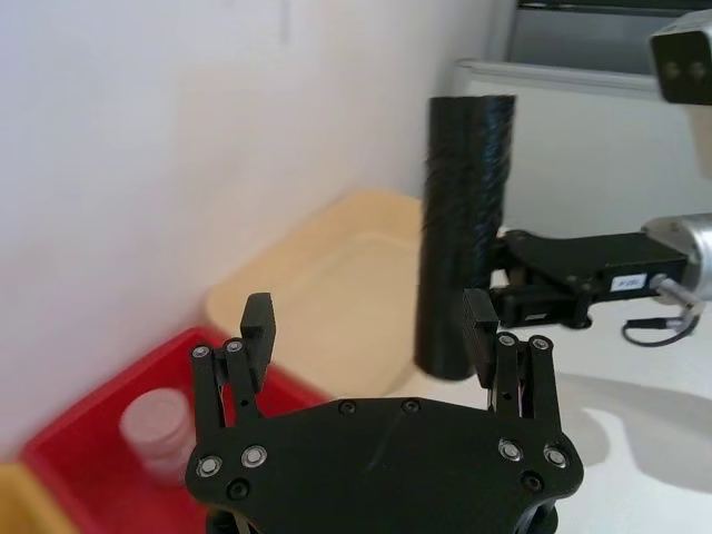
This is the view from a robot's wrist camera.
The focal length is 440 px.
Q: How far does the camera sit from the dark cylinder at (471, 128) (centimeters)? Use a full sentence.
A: The dark cylinder at (471, 128) sits 22.7 cm from the camera.
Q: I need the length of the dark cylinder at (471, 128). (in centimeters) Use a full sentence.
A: The estimated length of the dark cylinder at (471, 128) is 16.9 cm.
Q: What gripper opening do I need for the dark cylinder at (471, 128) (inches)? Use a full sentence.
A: A gripper closing on the dark cylinder at (471, 128) needs an opening of about 1.6 in.
